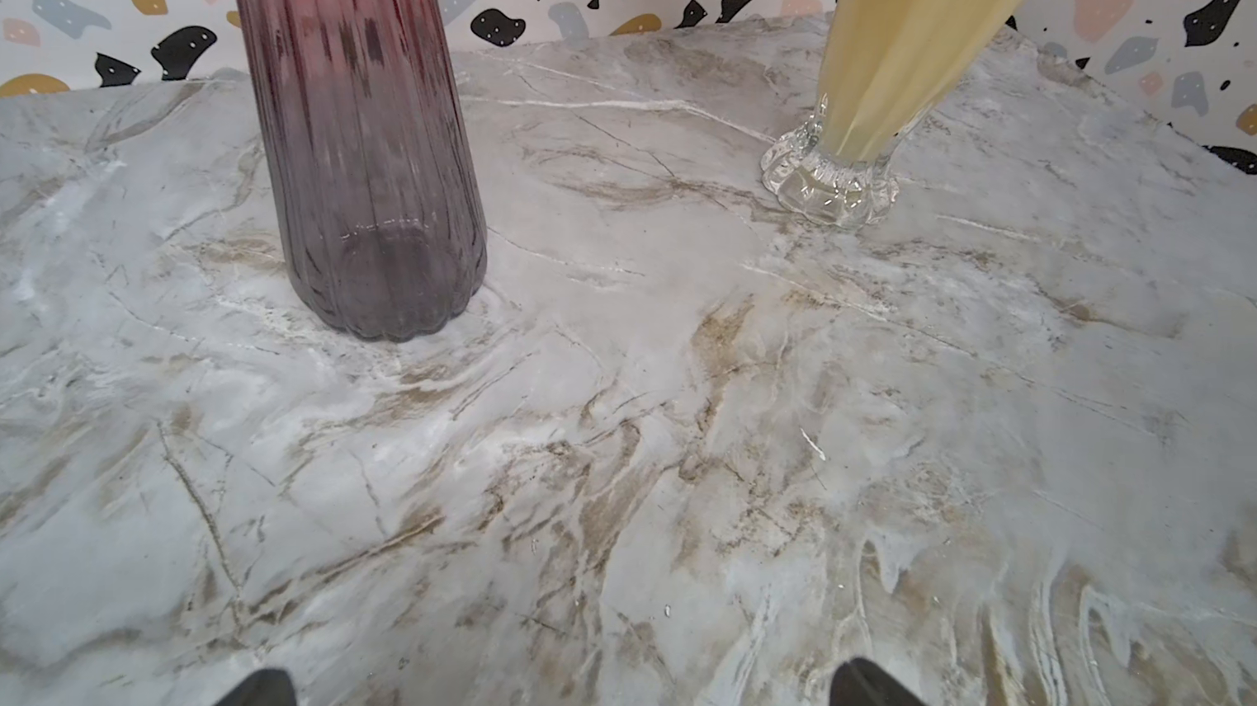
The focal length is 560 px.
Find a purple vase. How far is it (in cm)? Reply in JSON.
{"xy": [342, 28], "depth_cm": 19.4}
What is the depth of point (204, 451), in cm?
24.4
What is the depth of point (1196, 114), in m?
0.502
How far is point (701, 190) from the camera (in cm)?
37.1
